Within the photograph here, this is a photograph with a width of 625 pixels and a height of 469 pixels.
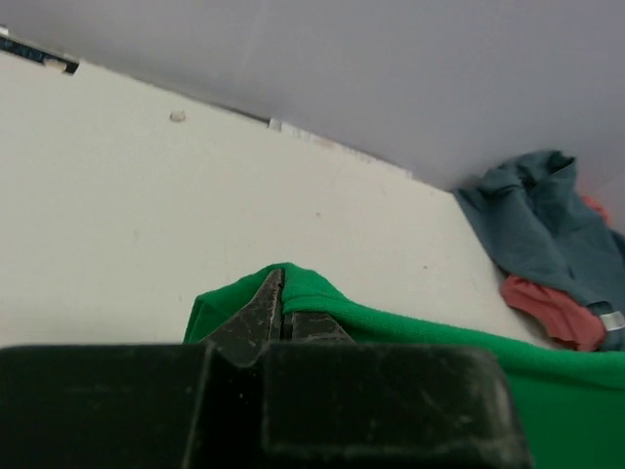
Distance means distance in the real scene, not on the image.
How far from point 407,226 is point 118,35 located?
1.843ft

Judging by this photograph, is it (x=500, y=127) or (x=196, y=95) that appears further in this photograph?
(x=500, y=127)

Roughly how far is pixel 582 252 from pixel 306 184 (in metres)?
0.59

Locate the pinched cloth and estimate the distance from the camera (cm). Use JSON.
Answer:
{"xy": [294, 283], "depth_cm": 12.9}

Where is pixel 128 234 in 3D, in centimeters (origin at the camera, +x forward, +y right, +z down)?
(44.9, -20.8, -0.4)

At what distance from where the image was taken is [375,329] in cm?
11.0

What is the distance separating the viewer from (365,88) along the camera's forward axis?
67.0 cm

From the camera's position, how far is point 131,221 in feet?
1.51

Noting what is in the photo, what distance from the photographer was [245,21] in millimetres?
573

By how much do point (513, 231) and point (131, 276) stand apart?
678 millimetres

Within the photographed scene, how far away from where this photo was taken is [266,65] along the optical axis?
2.074 feet

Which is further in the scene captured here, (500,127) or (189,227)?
(500,127)

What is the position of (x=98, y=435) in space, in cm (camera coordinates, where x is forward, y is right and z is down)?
(3.0, -1.6, 1.6)

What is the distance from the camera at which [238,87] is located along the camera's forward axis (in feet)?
2.17

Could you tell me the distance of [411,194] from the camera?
75.7 cm

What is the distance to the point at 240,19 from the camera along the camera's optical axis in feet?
1.86

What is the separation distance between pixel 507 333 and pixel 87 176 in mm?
680

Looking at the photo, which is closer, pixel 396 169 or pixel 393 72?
pixel 393 72
